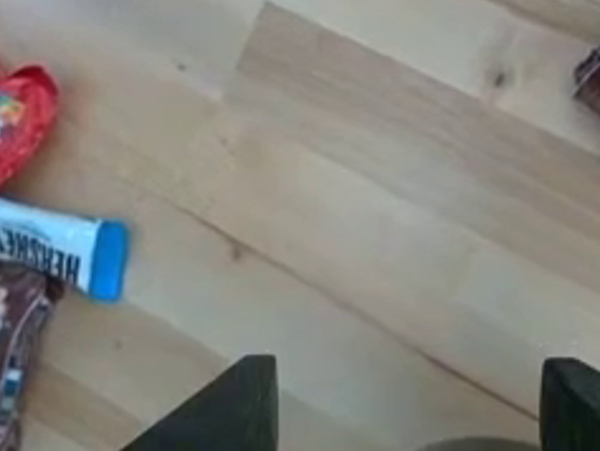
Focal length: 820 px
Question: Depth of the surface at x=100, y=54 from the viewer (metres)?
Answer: 0.34 m

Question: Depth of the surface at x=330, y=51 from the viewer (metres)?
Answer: 0.31 m

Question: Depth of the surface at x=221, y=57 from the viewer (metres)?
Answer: 0.33 m

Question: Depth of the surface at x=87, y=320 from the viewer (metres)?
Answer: 0.36 m

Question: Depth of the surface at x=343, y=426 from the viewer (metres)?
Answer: 0.32 m

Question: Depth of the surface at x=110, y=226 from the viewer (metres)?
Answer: 0.34 m

